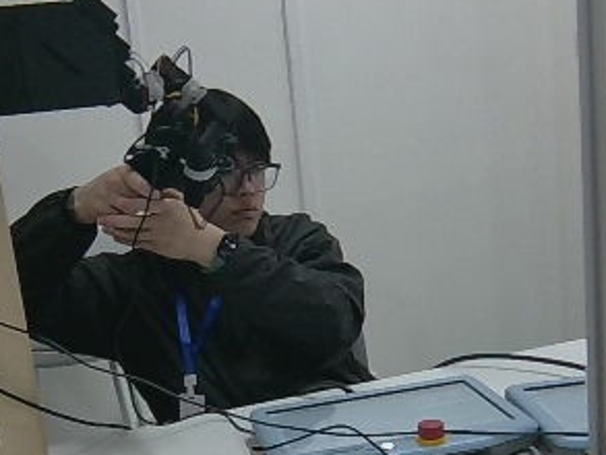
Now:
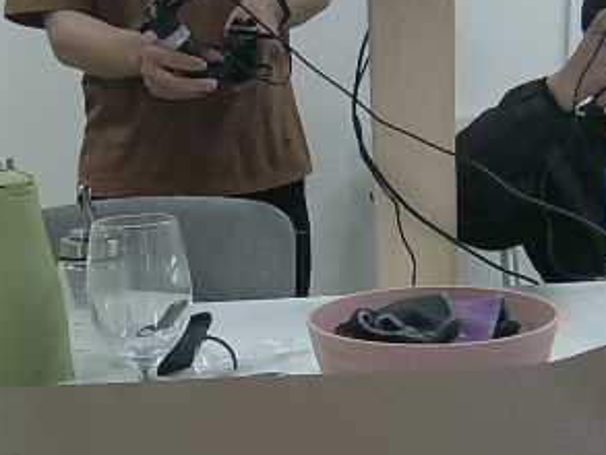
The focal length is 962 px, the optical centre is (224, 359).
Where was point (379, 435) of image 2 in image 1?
out of view
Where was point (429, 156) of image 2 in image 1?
out of view
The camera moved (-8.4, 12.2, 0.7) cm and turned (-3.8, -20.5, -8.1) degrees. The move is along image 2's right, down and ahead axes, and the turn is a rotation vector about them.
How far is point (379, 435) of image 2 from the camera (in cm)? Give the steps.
Same point in image 1: out of view, so can't triangulate
Depth ≈ 49.8 cm
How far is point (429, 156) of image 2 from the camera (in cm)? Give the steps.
Same point in image 1: out of view, so can't triangulate
Depth ≈ 114.6 cm
